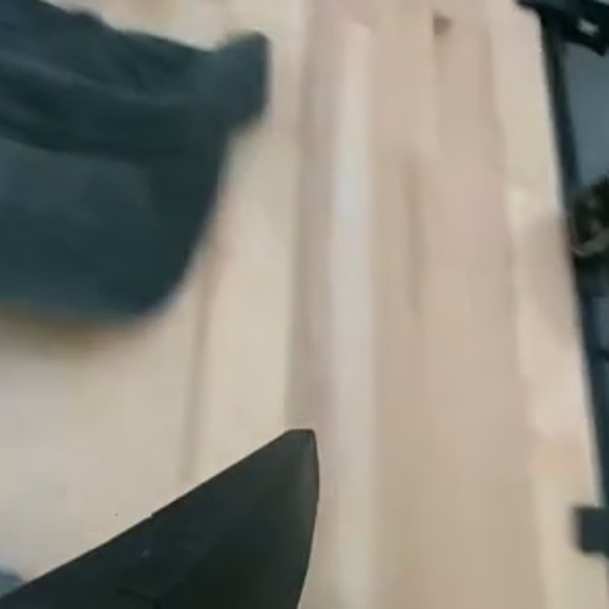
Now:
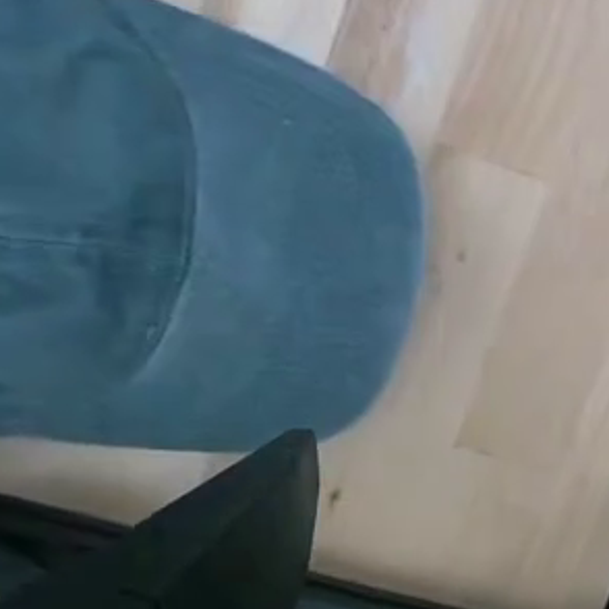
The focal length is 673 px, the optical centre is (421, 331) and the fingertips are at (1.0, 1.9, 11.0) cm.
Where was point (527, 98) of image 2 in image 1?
[426, 579]
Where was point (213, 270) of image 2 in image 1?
out of view
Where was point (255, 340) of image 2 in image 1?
out of view
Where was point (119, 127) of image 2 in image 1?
out of view
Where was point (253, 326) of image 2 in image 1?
out of view
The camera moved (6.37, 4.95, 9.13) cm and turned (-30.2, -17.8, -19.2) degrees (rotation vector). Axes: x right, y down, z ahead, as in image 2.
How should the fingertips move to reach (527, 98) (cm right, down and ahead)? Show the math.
In image 1: (426, 579)
Lens distortion: small
Corrected for the turn = (426, 579) rotated by (30.2, 17.8, 19.2) degrees = (615, 243)
Disparity in y = 243 - 98 = 145 px
Pixels from centre = 243 - 331 = -88 px
Depth = (focal length · move down - pixels from centre · move ahead) / disparity = (673 · 4.95 - (-88) · 9.13) / 145 = (3331.35 - (-803.44)) / 145 = 4134.79 / 145 = 28.5 cm
Right of the camera = (x - centre x) · depth / focal length = (527 - 421) · 28.5 / 673 = 4.5 cm
Down from the camera = (y - centre y) · depth / focal length = (98 - 331) · 28.5 / 673 = -9.9 cm
From the fingertips = (right, down, depth) - fingertips = (4.5, -9.9, 28.5) - (1.0, 1.9, 11.0) = (3.5, -11.8, 17.5) cm
Between the fingers? no
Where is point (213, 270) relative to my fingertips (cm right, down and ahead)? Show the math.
In image 1: out of view, so can't triangulate
Estimated depth ≈ 24.1 cm
Right of the camera = (x - centre x) · depth / focal length = (213 - 421) · 24.1 / 673 = -7.4 cm
Down from the camera = (y - centre y) · depth / focal length = (270 - 331) · 24.1 / 673 = -2.2 cm
From the fingertips = (right, down, depth) - fingertips = (-7.4, -2.2, 24.1) - (1.0, 1.9, 11.0) = (-8.4, -4.1, 13.1) cm
Between the fingers? no
